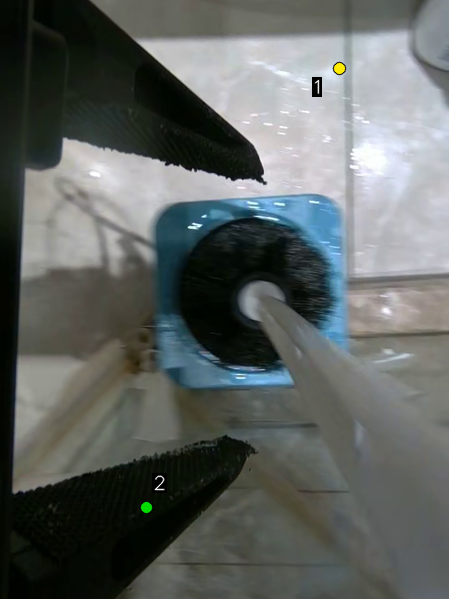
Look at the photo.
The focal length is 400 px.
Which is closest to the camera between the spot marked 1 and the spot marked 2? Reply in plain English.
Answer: Should be the spot marked 2.
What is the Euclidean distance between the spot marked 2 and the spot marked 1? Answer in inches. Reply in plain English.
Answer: 14.7in
